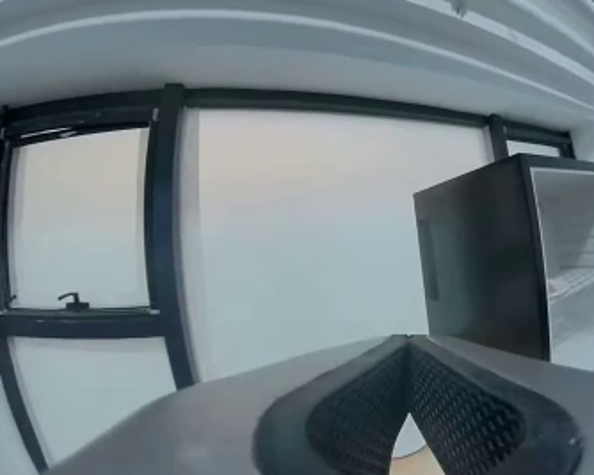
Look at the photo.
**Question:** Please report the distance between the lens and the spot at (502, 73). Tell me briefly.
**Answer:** The spot at (502, 73) sits about 918 millimetres away.

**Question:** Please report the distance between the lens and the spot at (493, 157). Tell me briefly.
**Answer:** The spot at (493, 157) sits about 1196 millimetres away.

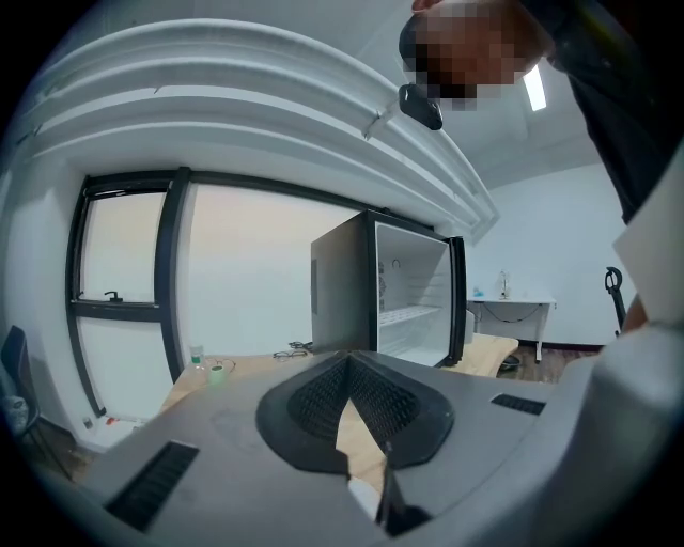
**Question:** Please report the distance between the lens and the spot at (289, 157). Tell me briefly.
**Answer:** The spot at (289, 157) sits about 791 millimetres away.

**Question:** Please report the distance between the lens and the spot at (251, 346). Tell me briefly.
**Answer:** The spot at (251, 346) sits about 894 millimetres away.

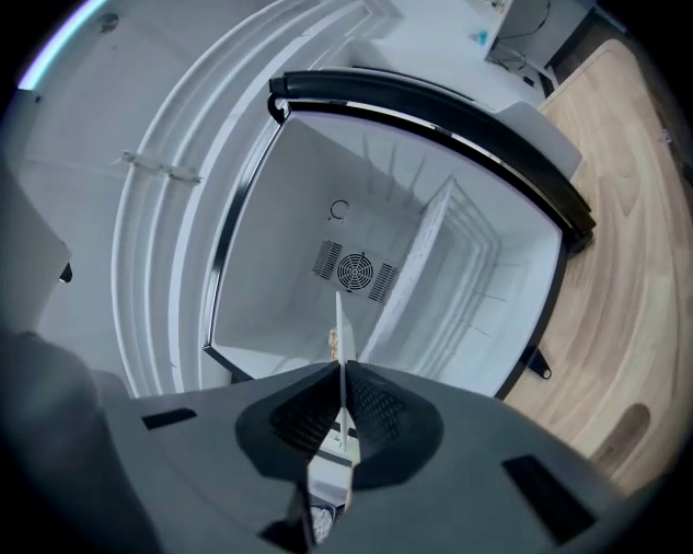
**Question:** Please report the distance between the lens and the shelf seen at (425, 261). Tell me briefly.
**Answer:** The shelf seen at (425, 261) sits about 189 millimetres away.

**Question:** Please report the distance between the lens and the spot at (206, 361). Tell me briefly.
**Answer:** The spot at (206, 361) sits about 956 millimetres away.

